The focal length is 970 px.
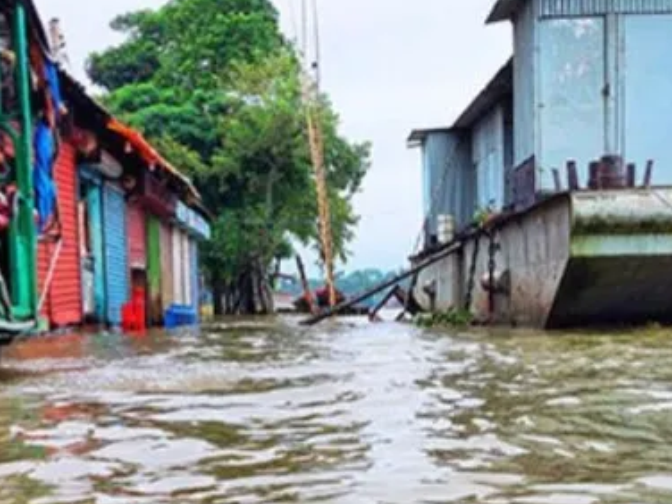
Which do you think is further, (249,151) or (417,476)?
(249,151)

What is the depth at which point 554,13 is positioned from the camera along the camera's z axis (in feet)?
43.0

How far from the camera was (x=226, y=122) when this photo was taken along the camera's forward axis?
1012 inches

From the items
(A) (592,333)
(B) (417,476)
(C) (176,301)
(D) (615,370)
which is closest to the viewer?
(B) (417,476)

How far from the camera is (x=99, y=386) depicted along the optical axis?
226 inches

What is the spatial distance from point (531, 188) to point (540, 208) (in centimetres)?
305

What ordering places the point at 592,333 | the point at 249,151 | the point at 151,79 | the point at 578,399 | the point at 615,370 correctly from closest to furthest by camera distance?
the point at 578,399, the point at 615,370, the point at 592,333, the point at 249,151, the point at 151,79

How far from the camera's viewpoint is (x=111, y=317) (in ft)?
49.9

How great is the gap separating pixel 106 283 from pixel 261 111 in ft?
37.2

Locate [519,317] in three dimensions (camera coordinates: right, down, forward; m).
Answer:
(2.31, 0.82, 12.05)

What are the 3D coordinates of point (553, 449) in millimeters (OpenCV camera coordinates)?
(747, 678, 3257)

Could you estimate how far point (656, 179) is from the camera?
13.2 m

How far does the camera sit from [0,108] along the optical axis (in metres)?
7.05

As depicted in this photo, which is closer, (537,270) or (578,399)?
(578,399)

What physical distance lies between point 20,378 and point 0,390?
828mm

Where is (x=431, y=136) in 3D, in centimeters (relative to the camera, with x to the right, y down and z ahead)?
(230, -271, 2321)

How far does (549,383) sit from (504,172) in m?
12.6

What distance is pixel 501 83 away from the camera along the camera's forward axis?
16550 mm

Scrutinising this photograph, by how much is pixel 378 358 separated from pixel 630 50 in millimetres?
7315

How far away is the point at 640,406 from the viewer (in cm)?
419

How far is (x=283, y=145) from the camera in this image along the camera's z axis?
999 inches

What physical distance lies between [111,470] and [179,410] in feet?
5.08
